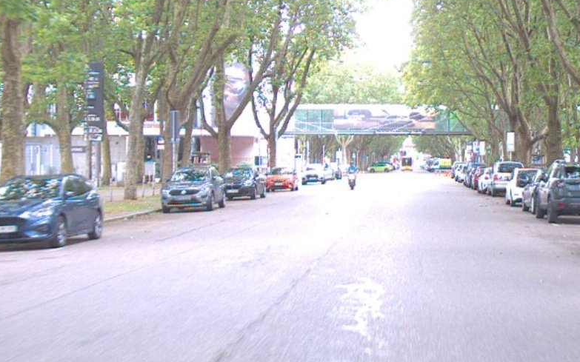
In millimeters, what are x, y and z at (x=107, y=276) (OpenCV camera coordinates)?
(-2587, 1302, 17683)

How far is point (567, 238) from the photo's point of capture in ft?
86.3

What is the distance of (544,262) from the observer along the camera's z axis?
20237 millimetres

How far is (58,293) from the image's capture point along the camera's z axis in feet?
50.6

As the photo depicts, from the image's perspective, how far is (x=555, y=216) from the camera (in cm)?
3273

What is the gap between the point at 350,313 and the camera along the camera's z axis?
12.9m

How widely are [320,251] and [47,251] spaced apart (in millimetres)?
6167

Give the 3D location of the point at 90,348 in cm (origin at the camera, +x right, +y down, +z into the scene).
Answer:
(-172, 138, 1072)

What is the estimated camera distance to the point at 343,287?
609 inches

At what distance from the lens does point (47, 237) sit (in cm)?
2507

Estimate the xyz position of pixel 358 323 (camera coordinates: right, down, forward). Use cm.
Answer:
(68, 135, 1198)

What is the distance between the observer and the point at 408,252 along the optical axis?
859 inches

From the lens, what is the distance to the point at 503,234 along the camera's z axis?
2788 centimetres
